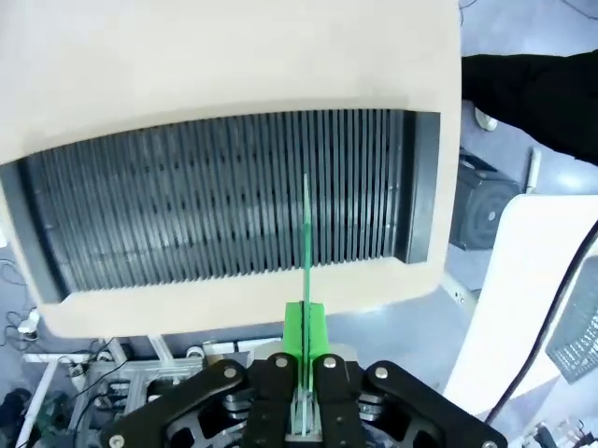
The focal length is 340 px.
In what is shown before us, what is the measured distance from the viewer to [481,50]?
1.17 metres

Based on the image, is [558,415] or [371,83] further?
[558,415]

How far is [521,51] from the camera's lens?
1.19 meters

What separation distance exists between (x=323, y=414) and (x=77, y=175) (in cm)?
34.3

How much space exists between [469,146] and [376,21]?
1.28 metres

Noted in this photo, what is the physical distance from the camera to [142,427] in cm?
7.1

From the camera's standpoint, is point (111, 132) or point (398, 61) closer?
point (111, 132)

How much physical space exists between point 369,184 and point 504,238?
28.7 centimetres

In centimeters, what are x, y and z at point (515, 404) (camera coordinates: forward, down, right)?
(273.8, 186.6, 235.0)

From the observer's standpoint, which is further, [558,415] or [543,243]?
[558,415]

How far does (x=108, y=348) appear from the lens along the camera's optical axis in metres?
1.42

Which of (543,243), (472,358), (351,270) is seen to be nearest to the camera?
(351,270)

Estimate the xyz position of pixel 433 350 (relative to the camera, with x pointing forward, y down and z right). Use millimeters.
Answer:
(1900, 740, 845)

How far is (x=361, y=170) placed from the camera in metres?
0.35

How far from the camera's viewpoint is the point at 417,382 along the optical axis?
92mm

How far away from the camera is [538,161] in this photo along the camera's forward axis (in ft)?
4.59

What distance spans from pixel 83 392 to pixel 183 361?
55.2cm

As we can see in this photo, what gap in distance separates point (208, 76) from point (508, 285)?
582 mm

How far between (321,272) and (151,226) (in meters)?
0.21

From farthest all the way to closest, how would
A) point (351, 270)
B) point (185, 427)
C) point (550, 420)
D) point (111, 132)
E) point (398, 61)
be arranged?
point (550, 420) > point (351, 270) > point (398, 61) > point (111, 132) > point (185, 427)

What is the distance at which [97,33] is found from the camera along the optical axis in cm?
25.7

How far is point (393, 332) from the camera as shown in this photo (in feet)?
5.74

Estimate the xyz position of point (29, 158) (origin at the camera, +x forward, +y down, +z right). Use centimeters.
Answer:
(27.1, -8.1, -29.1)
